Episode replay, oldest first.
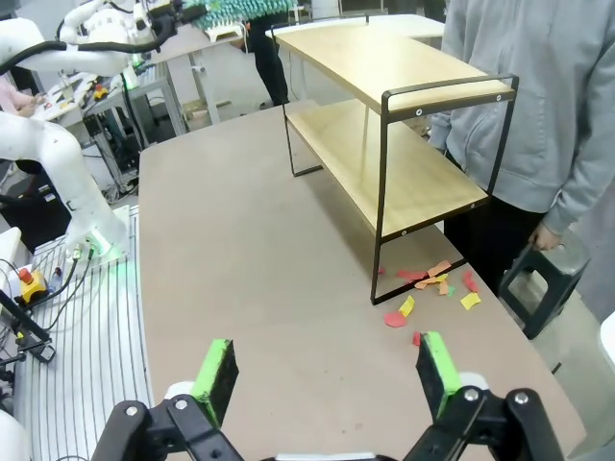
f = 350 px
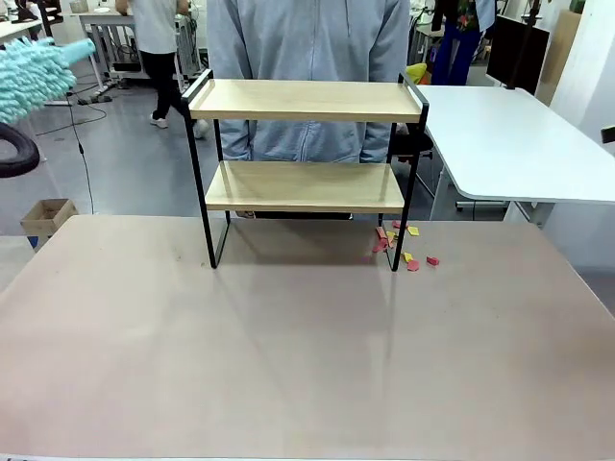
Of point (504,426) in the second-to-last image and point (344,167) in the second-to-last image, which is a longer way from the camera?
Point (344,167) in the second-to-last image.
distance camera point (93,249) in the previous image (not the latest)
About 896 mm.
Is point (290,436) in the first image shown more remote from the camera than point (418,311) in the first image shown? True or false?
False.
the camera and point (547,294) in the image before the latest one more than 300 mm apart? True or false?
True.
